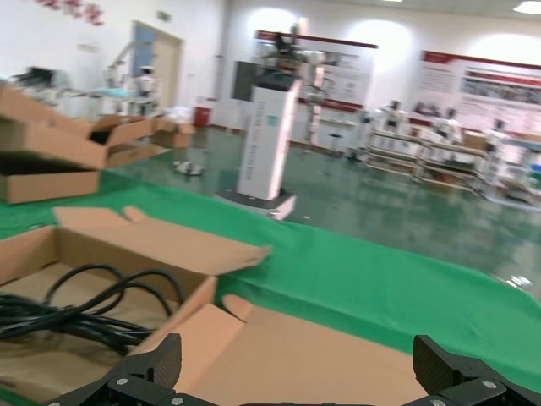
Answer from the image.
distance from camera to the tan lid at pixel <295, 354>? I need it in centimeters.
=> It's 36.7cm away.
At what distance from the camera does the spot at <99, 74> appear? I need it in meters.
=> It's about 5.026m away.
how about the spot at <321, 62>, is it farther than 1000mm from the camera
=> Yes.
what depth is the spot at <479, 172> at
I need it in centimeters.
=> 571.0cm.
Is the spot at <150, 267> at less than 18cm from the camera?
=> No.
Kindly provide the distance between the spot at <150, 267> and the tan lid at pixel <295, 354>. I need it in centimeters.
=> 21.1cm
